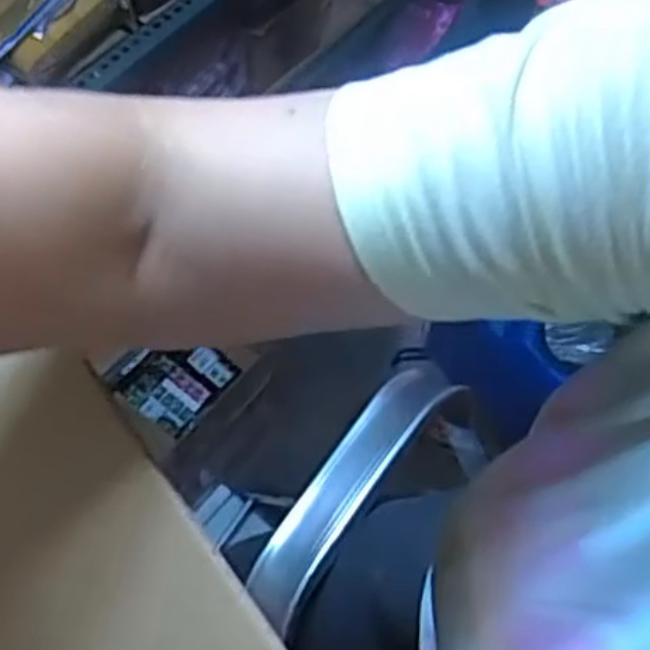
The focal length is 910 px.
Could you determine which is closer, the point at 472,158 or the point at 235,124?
the point at 472,158

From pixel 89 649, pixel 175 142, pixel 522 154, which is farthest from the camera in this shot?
pixel 89 649

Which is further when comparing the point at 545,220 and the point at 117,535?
the point at 117,535

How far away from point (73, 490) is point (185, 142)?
14.1cm

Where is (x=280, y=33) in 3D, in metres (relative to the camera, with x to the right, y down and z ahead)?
(-0.072, -0.478, 1.450)

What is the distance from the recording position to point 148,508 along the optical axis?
0.332 meters

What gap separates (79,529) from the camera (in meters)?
0.327

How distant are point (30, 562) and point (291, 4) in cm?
126.2

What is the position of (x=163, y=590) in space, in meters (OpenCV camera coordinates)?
(-0.058, 0.095, 0.331)

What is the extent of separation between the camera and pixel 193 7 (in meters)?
1.203

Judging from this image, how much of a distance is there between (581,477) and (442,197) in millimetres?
118

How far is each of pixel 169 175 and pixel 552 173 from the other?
10.4 centimetres

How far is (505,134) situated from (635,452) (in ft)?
0.360

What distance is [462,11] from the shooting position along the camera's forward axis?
76.58 inches

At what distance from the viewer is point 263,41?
143.0 centimetres

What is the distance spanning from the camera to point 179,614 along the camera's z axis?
13.02 inches

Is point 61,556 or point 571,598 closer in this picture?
point 571,598

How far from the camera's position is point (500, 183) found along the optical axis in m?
0.224

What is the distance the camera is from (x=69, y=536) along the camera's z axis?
0.326 m

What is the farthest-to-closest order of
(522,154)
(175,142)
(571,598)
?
(571,598), (175,142), (522,154)

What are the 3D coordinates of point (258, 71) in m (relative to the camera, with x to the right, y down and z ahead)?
(-0.111, -0.422, 1.476)

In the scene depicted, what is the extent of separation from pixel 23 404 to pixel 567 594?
0.193 metres

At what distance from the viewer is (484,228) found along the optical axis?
0.229 m
